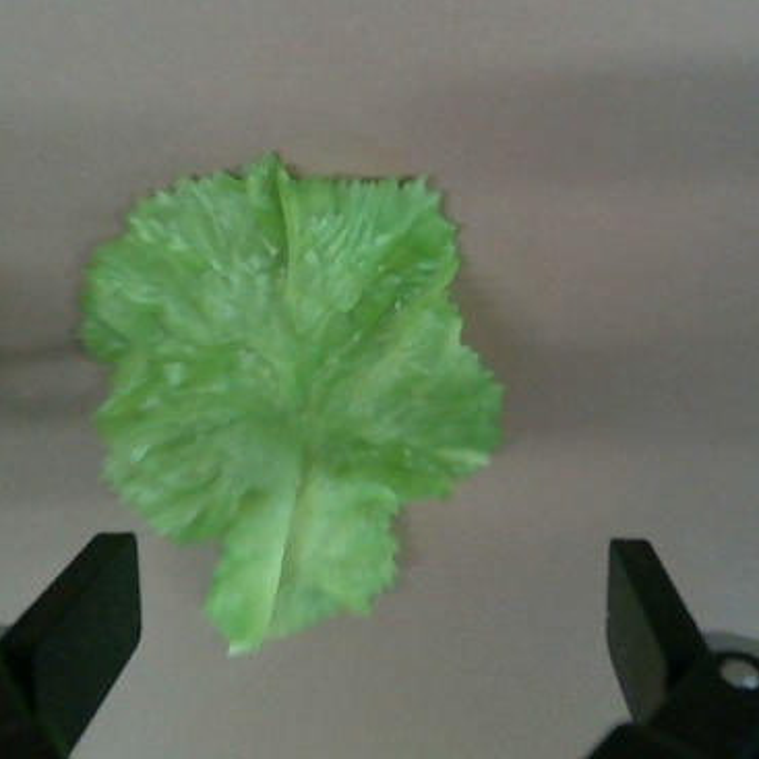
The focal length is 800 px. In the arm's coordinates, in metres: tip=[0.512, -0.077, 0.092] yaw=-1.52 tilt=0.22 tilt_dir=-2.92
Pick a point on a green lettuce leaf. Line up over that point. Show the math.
Green lettuce leaf: at (300, 391)
Spot straight below the gripper: (382, 398)
Error right in the picture ≈ -0.024 m
Error up in the picture ≈ 0.001 m
Picture right, in the arm's axes = (cos(yaw), sin(yaw)) = (cos(-1.52), sin(-1.52)) = (0.051, -0.999)
Picture up, in the arm's axes = (-sin(yaw), cos(yaw)) = (0.999, 0.051)
Move = error right × picture right + error up × picture up = -0.024 × (0.051, -0.999) + 0.001 × (0.999, 0.051) = (0.000, 0.024) m
Goal = tip + move = (0.512, -0.077) + (0.000, 0.024) = (0.512, -0.053) m
Length of the move = √(0.000² + 0.024²) = 0.024 m
Lined up to begin with (within 0.02 m)? 0.024 ≥ 0.02, so no
